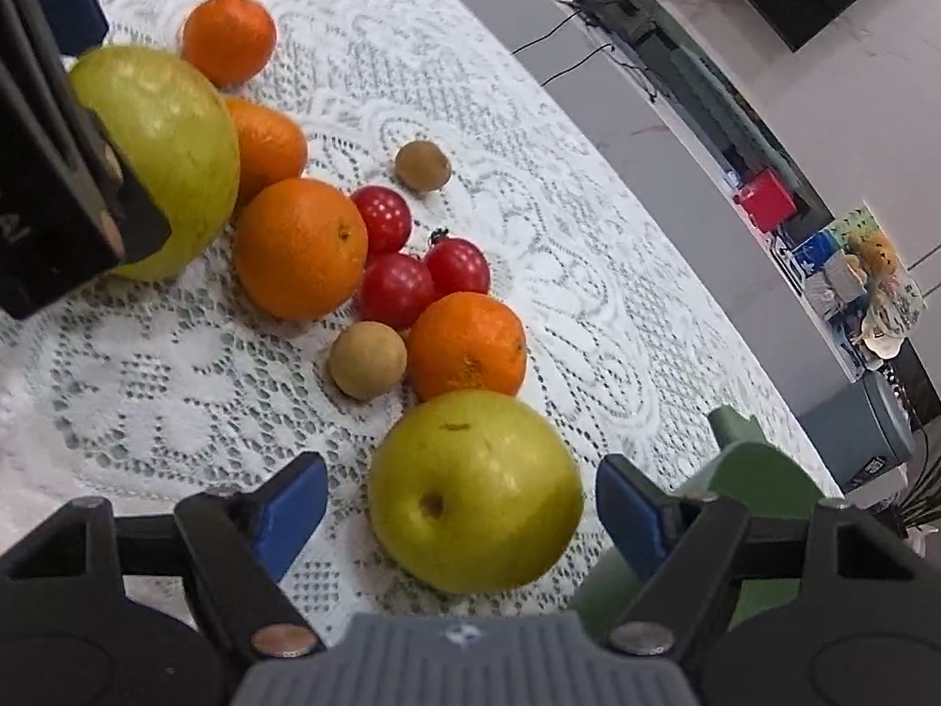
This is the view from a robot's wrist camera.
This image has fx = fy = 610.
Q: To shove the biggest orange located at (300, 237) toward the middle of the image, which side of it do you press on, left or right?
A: left
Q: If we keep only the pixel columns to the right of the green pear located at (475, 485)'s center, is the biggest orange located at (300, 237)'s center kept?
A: no
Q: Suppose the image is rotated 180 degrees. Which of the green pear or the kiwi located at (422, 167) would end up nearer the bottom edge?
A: the kiwi
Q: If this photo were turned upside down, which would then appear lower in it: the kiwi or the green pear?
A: the kiwi
